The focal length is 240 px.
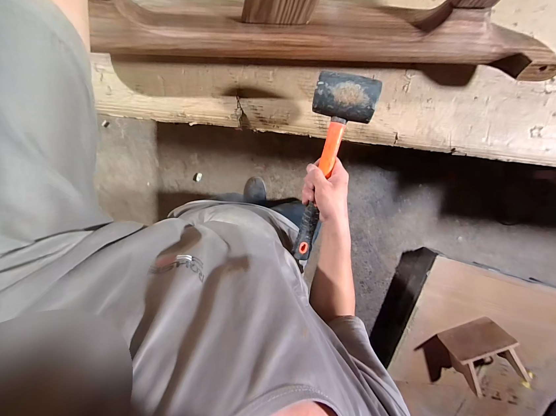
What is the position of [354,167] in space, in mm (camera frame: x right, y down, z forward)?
(459, -242, 1416)

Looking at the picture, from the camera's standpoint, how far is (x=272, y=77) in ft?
1.69

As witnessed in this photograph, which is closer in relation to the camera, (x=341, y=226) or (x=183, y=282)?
(x=183, y=282)

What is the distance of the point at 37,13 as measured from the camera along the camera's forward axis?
0.11 metres

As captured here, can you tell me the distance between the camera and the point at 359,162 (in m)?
1.40

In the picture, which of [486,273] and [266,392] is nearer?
[266,392]

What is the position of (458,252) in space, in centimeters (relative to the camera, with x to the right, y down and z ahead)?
(115.8, 28.4, 151.4)

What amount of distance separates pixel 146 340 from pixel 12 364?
0.226 ft

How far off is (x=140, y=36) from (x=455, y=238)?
181.6 cm

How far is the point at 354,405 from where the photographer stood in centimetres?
23.9

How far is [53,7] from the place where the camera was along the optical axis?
0.12 metres

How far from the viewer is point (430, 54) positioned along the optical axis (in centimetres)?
43.9

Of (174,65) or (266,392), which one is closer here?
(266,392)

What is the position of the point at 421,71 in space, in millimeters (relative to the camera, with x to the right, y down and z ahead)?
(312, -297, 515)

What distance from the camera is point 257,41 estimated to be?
427 millimetres

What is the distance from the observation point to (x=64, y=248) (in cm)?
12.6

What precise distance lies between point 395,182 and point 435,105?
98.1 centimetres

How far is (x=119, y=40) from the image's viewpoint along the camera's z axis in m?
0.42

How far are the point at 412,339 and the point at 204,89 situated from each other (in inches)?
67.95

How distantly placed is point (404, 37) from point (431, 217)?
4.364 feet

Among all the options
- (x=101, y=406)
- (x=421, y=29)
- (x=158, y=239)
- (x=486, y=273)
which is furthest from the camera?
(x=486, y=273)

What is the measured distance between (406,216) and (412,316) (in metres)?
0.60

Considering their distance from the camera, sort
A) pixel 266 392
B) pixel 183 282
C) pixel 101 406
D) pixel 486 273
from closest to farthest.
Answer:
pixel 101 406 < pixel 266 392 < pixel 183 282 < pixel 486 273
